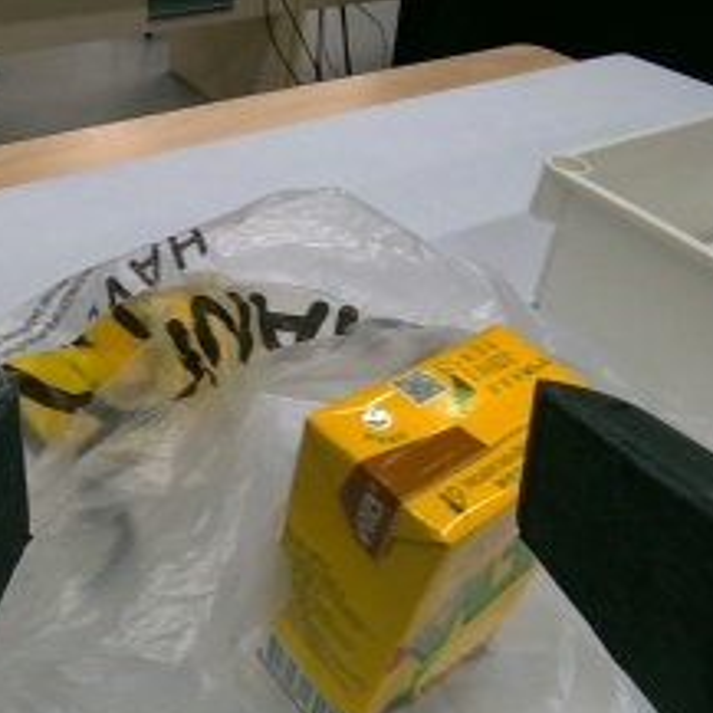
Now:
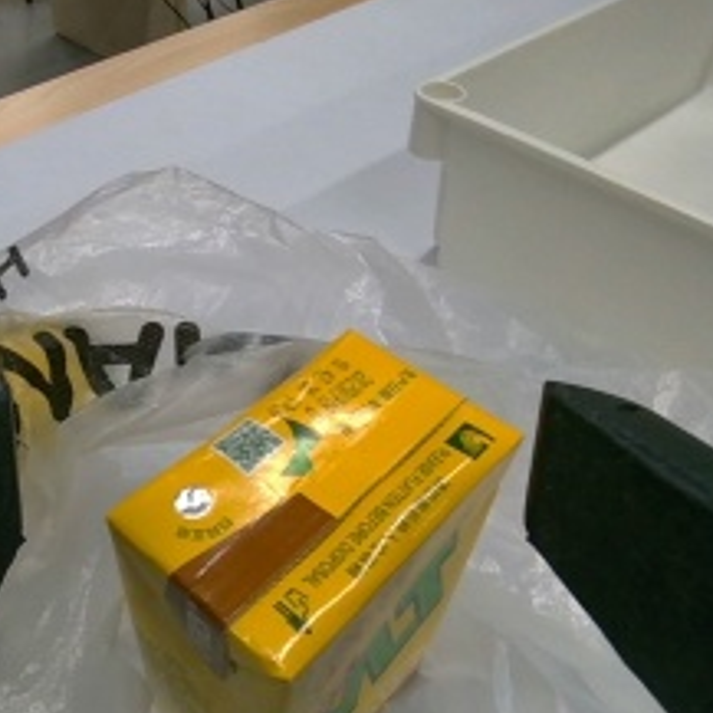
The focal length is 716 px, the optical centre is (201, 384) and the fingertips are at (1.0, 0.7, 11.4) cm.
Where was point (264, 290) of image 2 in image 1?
[399, 300]
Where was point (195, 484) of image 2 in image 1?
[377, 406]
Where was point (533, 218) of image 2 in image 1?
[640, 284]
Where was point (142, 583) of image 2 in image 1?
[321, 479]
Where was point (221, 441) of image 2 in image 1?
[398, 381]
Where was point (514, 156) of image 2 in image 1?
[631, 226]
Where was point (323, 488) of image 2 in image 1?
[477, 425]
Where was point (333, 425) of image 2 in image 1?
[485, 385]
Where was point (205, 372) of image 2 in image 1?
[367, 342]
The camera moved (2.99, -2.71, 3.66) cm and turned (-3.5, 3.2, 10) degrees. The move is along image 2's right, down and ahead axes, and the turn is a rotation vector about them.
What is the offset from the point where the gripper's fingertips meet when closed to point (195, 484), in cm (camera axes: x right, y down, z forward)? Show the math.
Same point in image 1: (377, 406)
Lens distortion: small
With the camera's turn undone = (377, 406) rotated by (3.5, -3.2, -10) degrees = (333, 335)
Parallax in y = 335 − 484 = -149 px
Pixels from centre = 335 − 384 = -49 px
Depth = (focal length × move down − pixels from centre × move ahead) ÷ parallax = (716 × (-2.71) − (-49) × 3.66) ÷ (-149) = (-1940.36 − (-179.34)) ÷ (-149) = -1761.02 ÷ (-149) = 11.8 cm
Right of the camera = (x − centre x) × depth ÷ focal length = (195 − 201) × 11.8 ÷ 716 = -0.1 cm
Down from the camera = (y − centre y) × depth ÷ focal length = (484 − 384) × 11.8 ÷ 716 = 1.6 cm
Offset = (right, down, depth) − fingertips = (-0.1, 1.6, 11.8) − (1.0, 0.7, 11.4) = (-1.1, 0.9, 0.4) cm
Would the fingertips close on that exact spot? yes
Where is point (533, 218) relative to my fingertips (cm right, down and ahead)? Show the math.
Same point in image 1: (640, 284)
Lens distortion: small
With the camera's turn undone = (640, 284) rotated by (3.5, -3.2, -10) degrees = (565, 173)
Parallax in y = 173 − 218 = -45 px
Pixels from centre = 173 − 384 = -211 px
Depth = (focal length × move down − pixels from centre × move ahead) ÷ parallax = (716 × (-2.71) − (-211) × 3.66) ÷ (-45) = (-1940.36 − (-772.26)) ÷ (-45) = -1168.1 ÷ (-45) = 26.0 cm
Right of the camera ≈ 12.2 cm
Down from the camera ≈ -6.1 cm
Offset = (right, down, depth) − fingertips = (12.2, -6.1, 26.0) − (1.0, 0.7, 11.4) = (11.2, -6.8, 14.6) cm
Would the fingertips close on that exact spot? no
